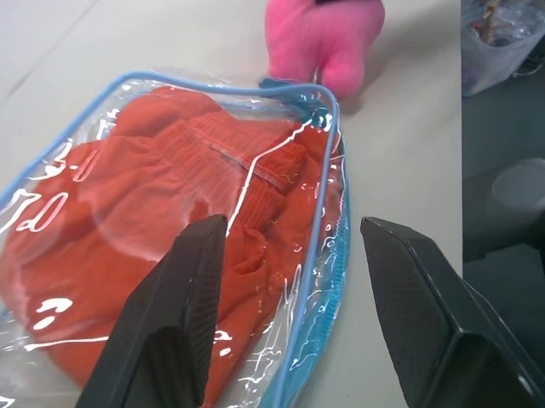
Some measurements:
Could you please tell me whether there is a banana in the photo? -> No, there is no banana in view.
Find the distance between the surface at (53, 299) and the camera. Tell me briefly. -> Maybe 19.0 centimetres.
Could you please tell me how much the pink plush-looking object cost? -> Sorry, the photo can't show its price.
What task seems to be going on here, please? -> The gripper seems to be reaching for the clear, blue-edged bag on the table, perhaps to handle it or the red fabric inside.
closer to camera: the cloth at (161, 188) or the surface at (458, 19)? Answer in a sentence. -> The cloth at (161, 188) is closer to the camera.
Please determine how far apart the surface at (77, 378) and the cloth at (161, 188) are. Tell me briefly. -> Close to 11.7 centimetres.
